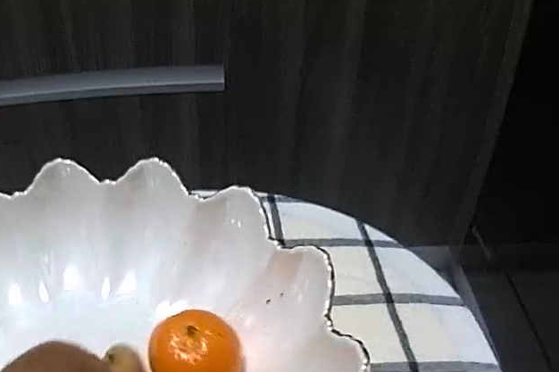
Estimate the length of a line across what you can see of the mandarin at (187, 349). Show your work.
Real span ≈ 4.9 cm
Edge pixels: (147, 347), (243, 352)
Apparent span = √((243 - 147)² + (352 - 347)²) = 96 px
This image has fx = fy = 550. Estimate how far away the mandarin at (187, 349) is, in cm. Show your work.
Depth = focal length · real span / apparent span = 550 · 4.9 / 96 = 28.1 cm
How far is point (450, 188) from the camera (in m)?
0.870
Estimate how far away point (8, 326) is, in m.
0.316
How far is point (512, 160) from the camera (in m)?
0.732
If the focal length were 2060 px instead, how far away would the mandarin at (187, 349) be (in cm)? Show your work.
Depth = focal length · real span / apparent span = 2060 · 4.9 / 96 = 105.1 cm
